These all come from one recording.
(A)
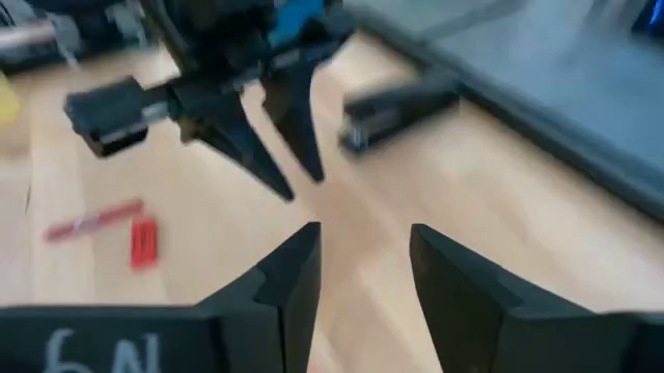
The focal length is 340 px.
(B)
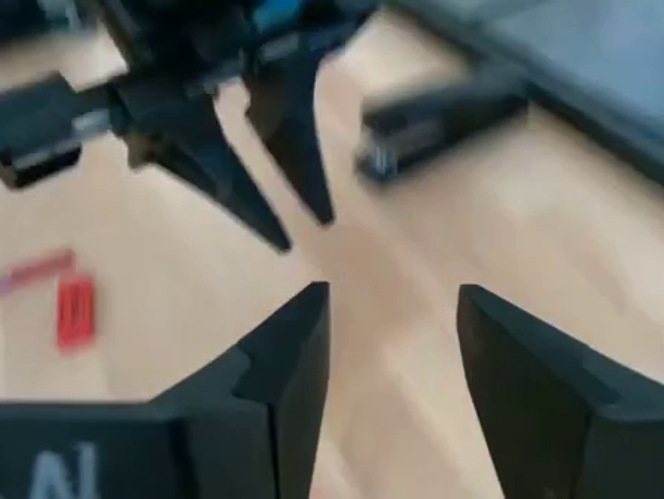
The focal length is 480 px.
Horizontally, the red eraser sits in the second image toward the left.
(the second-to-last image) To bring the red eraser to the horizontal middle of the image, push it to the right.
